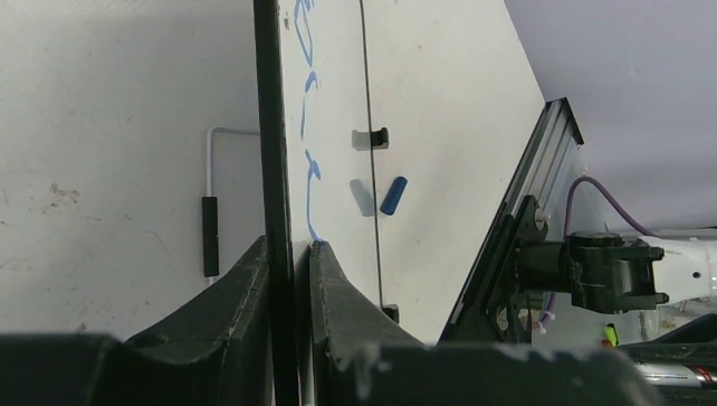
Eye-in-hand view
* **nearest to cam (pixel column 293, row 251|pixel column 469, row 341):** Pixel column 293, row 251
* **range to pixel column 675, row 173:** 79.6cm
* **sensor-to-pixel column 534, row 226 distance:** 67.3cm
